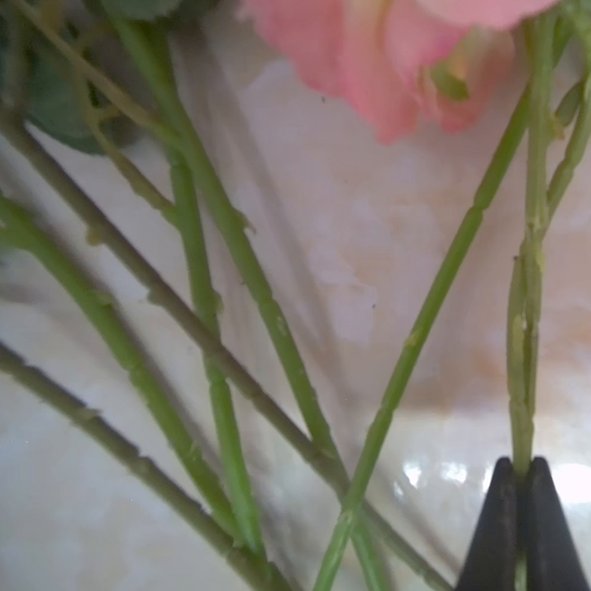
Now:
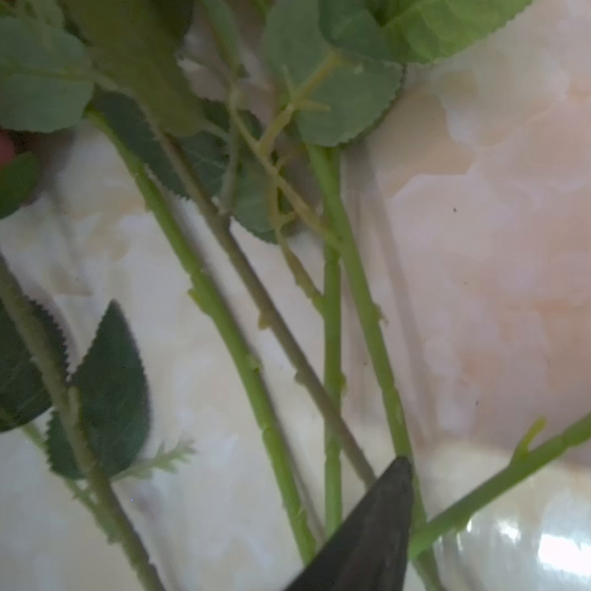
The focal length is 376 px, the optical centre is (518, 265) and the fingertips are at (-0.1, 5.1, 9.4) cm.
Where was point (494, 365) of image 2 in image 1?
[387, 264]
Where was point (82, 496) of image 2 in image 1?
out of view
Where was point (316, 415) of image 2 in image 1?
[191, 346]
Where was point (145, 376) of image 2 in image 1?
out of view
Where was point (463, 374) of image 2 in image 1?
[355, 279]
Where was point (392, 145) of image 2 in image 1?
[236, 29]
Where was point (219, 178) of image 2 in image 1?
[4, 69]
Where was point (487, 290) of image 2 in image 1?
[370, 186]
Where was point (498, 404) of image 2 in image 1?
[396, 304]
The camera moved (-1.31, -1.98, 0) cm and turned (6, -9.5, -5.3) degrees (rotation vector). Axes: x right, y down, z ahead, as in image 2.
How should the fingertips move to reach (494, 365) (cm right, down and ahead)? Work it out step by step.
Match in image 1: (387, 264)
Lens distortion: small, but non-square pixels can throw off triangulation
Depth ~ 11.6 cm
Right of the camera ~ -0.8 cm
Down from the camera ~ 2.9 cm
From the fingertips = (right, down, depth) - fingertips = (-0.8, 2.9, 11.6) - (-0.1, 5.1, 9.4) = (-0.7, -2.2, 2.2) cm
Would closing now pinch that exact spot? no
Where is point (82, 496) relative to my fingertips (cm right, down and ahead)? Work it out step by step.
Match in image 1: out of view, so can't triangulate
Depth ~ 13.3 cm
Right of the camera ~ -15.5 cm
Down from the camera ~ 7.7 cm
From the fingertips = (right, down, depth) - fingertips = (-15.5, 7.7, 13.3) - (-0.1, 5.1, 9.4) = (-15.4, 2.6, 3.9) cm
Would closing now pinch that exact spot? no
